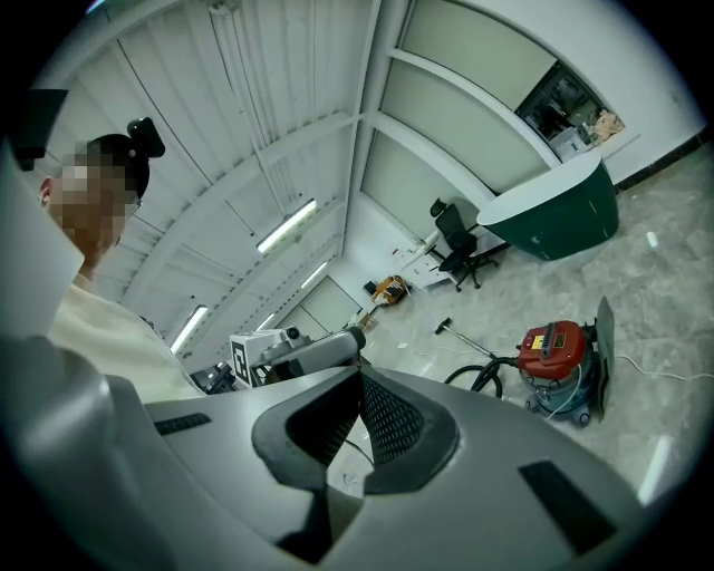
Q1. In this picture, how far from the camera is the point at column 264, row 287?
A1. About 4.07 m from the camera.

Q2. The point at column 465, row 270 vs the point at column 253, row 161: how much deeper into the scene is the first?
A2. About 1.08 m.

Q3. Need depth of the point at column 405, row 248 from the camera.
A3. About 3.63 m from the camera.

